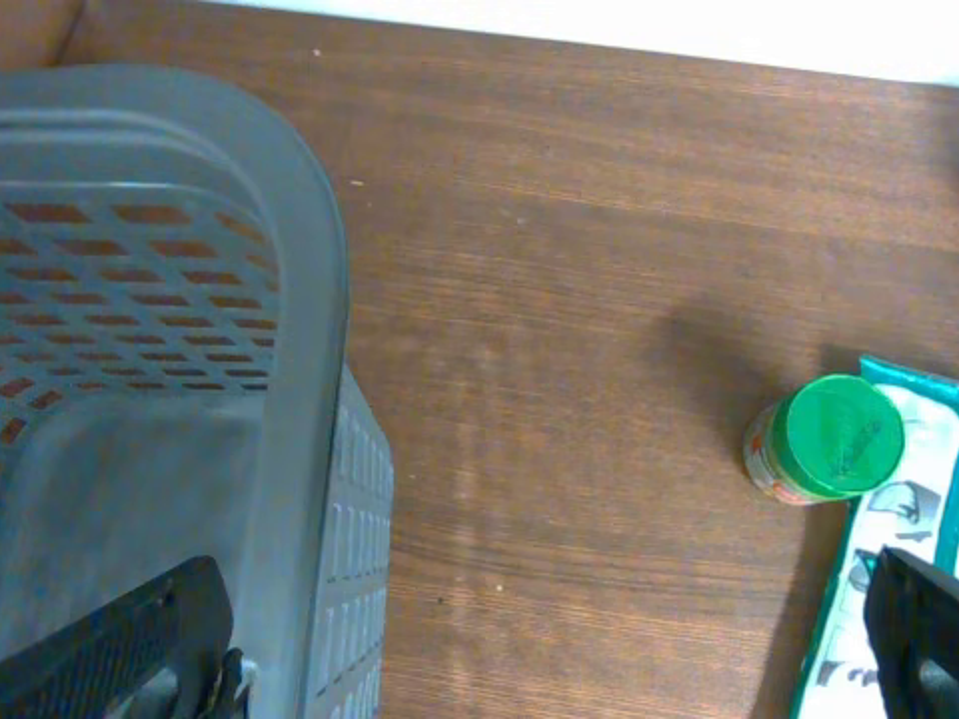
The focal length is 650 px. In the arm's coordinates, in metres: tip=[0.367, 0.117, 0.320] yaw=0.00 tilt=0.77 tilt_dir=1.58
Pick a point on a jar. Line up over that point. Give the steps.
Jar: at (822, 438)
Where the gripper would land: (550, 578)
Gap right in the image ~ 0.148 m
Gap up in the image ~ 0.074 m
Image right, in the arm's axes = (cos(yaw), sin(yaw)) = (cos(0.00), sin(0.00)) = (1.000, 0.000)
Image up, in the arm's axes = (-sin(yaw), cos(yaw)) = (0.000, 1.000)
Move = gap right * image right + gap up * image up = 0.148 * (1.000, 0.000) + 0.074 * (0.000, 1.000) = (0.148, 0.074) m
Target = tip + move = (0.367, 0.117) + (0.148, 0.074) = (0.515, 0.191) m
Distance to move = sqrt(0.148**2 + 0.074**2) = 0.165 m
Lined up already (within 0.02 m)? 0.165 >= 0.02, so no
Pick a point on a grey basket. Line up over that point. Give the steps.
Grey basket: at (146, 432)
Where the gripper would land: (550, 578)
Gap right in the image ~ -0.261 m
Gap up in the image ~ 0.086 m
Image right, in the arm's axes = (cos(yaw), sin(yaw)) = (cos(0.00), sin(0.00)) = (1.000, 0.000)
Image up, in the arm's axes = (-sin(yaw), cos(yaw)) = (0.000, 1.000)
Move = gap right * image right + gap up * image up = -0.261 * (1.000, 0.000) + 0.086 * (0.000, 1.000) = (-0.261, 0.086) m
Target = tip + move = (0.367, 0.117) + (-0.261, 0.086) = (0.106, 0.203) m
Distance to move = sqrt((-0.261)**2 + 0.086**2) = 0.275 m
Lined up already (within 0.02 m)? 0.275 >= 0.02, so no
